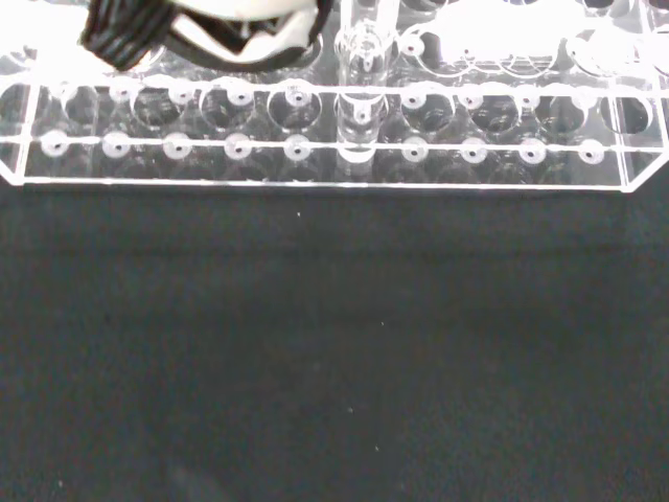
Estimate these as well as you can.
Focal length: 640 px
The z-distance from the camera to the surface at (621, 359) is 241 millimetres.
As far as I can tell, the surface at (488, 335) is 242 millimetres from the camera.
The surface at (621, 359) lies at a distance from the surface at (562, 198) of about 67 millimetres.
Relative to the camera, the surface at (572, 420) sits at a depth of 233 millimetres.
From the viewpoint of this photo, the surface at (299, 440) is 227 millimetres away.
As the crow flies, the surface at (299, 440) to the surface at (43, 255) is 119 millimetres.
